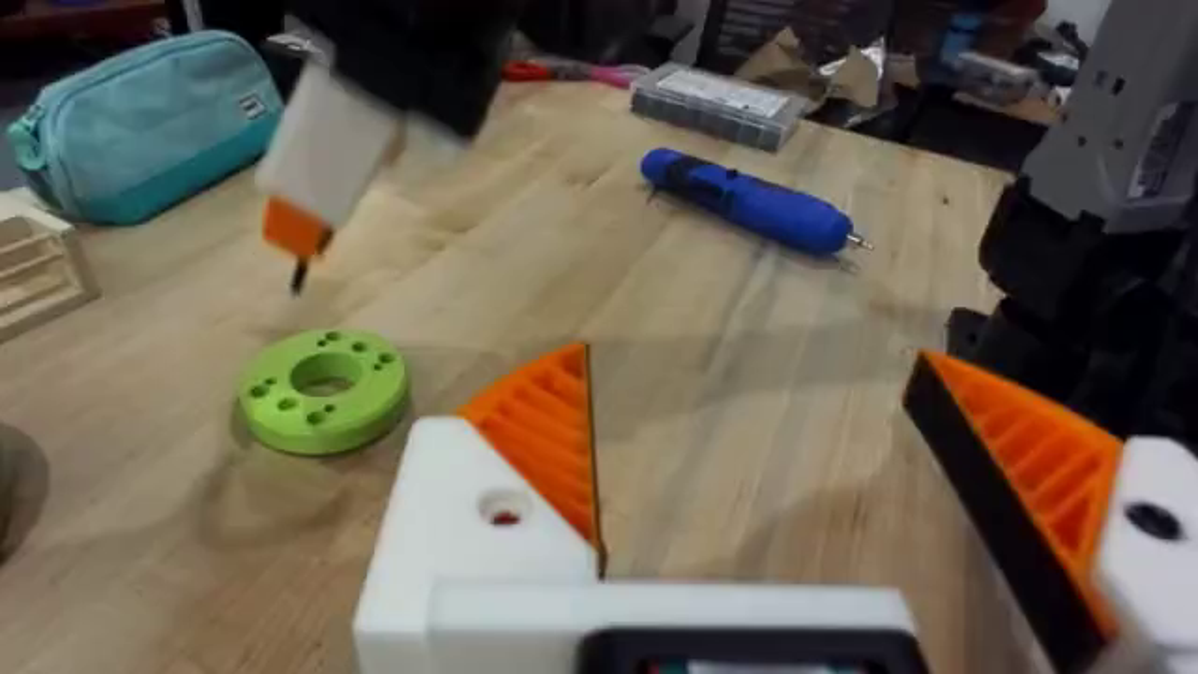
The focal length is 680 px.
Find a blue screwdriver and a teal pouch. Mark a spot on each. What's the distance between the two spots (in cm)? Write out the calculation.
Blue screwdriver: pixel (775, 212), depth ≈ 59.1 cm
Teal pouch: pixel (139, 130), depth ≈ 51.0 cm
Gap in the image plane ≈ 50.0 cm
Depth gap = 59.1 - 51.0 = 8.1 cm
Total distance = √(gap in the image plane² + depth gap²) = √(50.0² + 8.1²) = 50.7 cm
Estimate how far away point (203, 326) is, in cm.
42.9
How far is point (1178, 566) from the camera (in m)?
0.115
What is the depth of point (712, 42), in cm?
172.2
